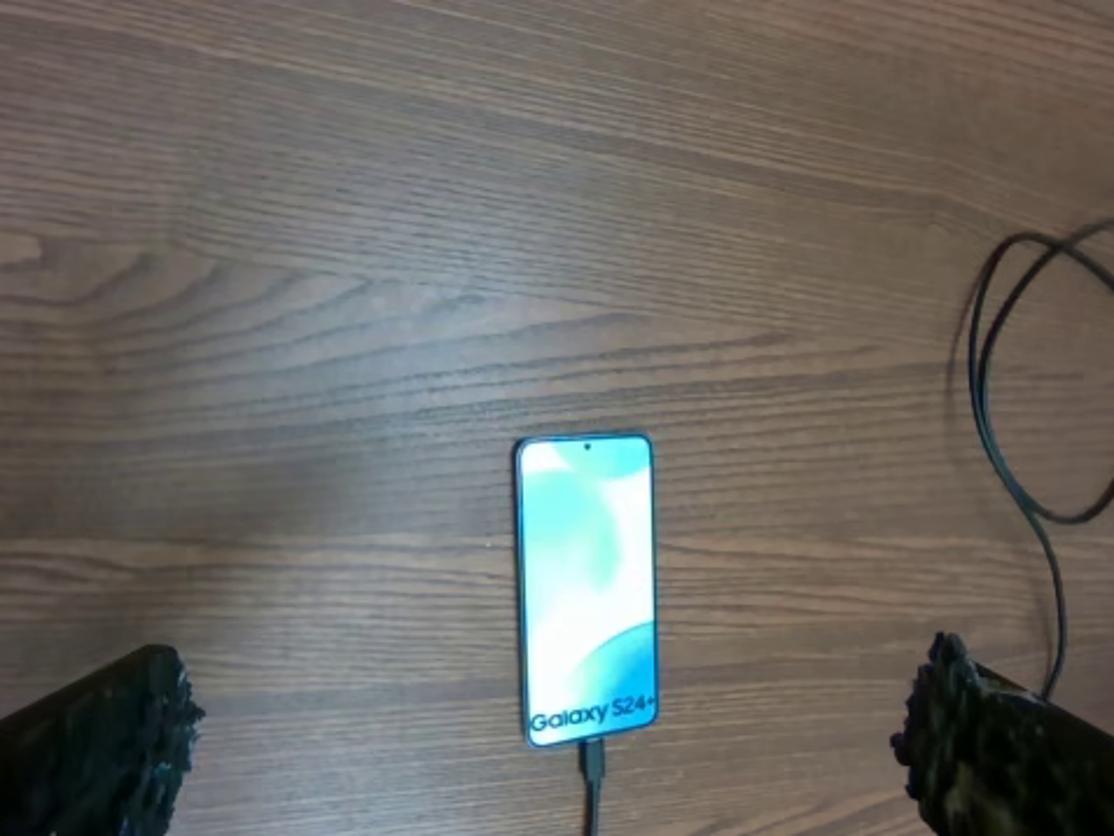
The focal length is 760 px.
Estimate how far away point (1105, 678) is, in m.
0.563
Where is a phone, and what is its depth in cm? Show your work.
Location: (585, 475)
Opposite edges: (583, 436), (591, 737)
Size in the image = sqrt((591 - 583)^2 + (737 - 436)^2) = 301 px
Actual size: about 15.8 cm
Distance from the camera = focal length * actual size / size in the image = 760 * 15.8 / 301 = 39.9 cm
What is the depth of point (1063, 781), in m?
0.071
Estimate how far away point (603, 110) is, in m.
0.401
